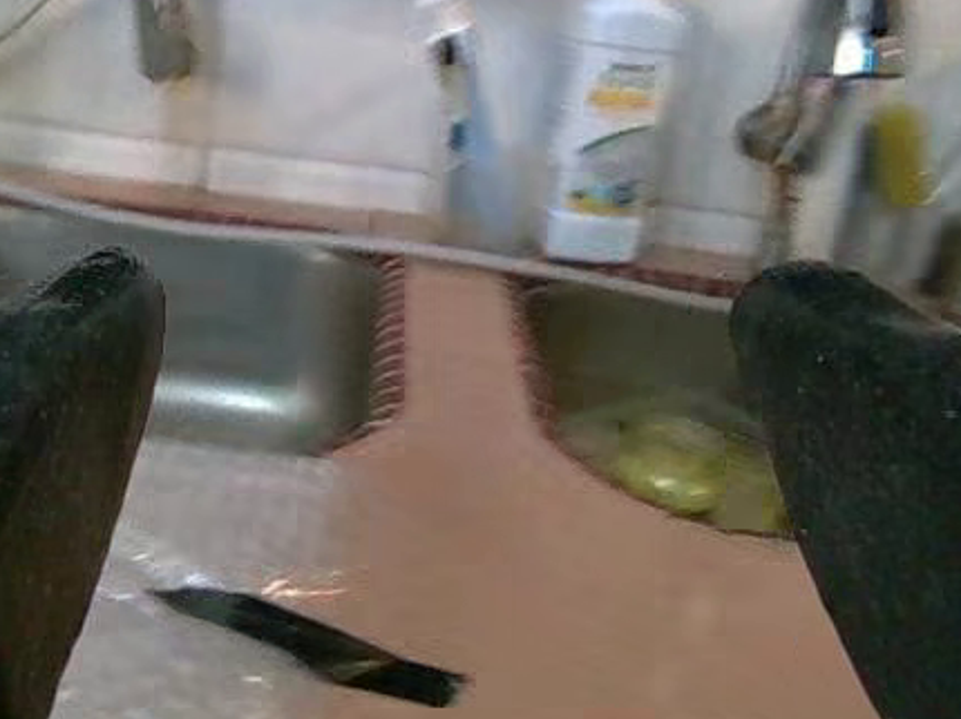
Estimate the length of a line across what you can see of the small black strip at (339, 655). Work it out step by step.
Real span ≈ 9.1 cm
Opposite edges: (165, 587), (454, 701)
Span in the image = √((454 − 165)² + (701 − 587)²) = 311 px
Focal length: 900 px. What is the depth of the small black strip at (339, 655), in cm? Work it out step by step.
Depth = focal length × real span ÷ span in the image = 900 × 9.1 ÷ 311 = 26.3 cm
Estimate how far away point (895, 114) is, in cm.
64.0
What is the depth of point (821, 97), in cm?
63.1
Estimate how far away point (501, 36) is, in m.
0.70
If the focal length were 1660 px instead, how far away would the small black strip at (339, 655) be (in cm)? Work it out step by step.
Depth = focal length × real span ÷ span in the image = 1660 × 9.1 ÷ 311 = 48.6 cm
